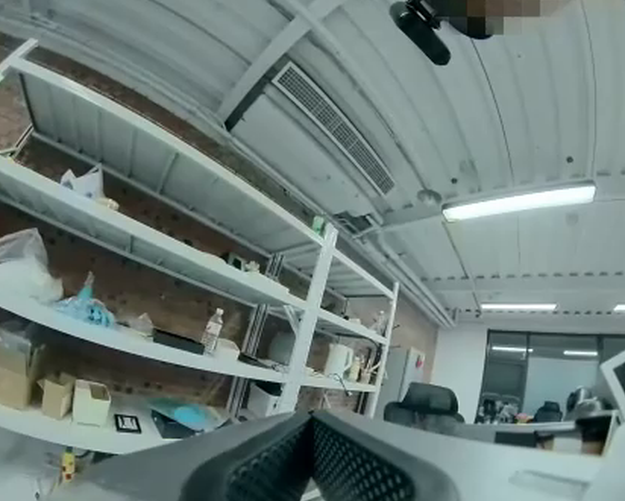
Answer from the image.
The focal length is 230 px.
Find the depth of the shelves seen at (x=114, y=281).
In camera coordinates, the shelves seen at (x=114, y=281) has a depth of 1.07 m.

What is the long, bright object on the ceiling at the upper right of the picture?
A ceiling light

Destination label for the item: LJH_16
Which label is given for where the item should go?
LJH_16

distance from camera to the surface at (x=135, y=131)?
Seen from the camera, the surface at (x=135, y=131) lies at a depth of 0.83 m.

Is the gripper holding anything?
No, the gripper doesn't appear to be holding anything.

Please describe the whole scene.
This is an indoor workspace seen at a tilt through a wide-angle lens. White metal shelves holding boxes, bags and other small items stand along a brick wall on the left, under a pale ribbed ceiling with bright lights. Farther back on the right are a dark office chair, desks and a glass partition.

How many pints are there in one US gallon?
8 pints

